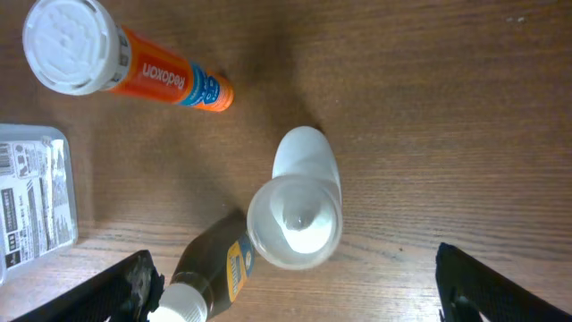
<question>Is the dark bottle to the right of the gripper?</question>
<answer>no</answer>
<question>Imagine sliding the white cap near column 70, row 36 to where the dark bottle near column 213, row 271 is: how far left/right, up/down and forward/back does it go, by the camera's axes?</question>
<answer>right by 1.3 inches, then down by 4.2 inches, then forward by 2.8 inches</answer>
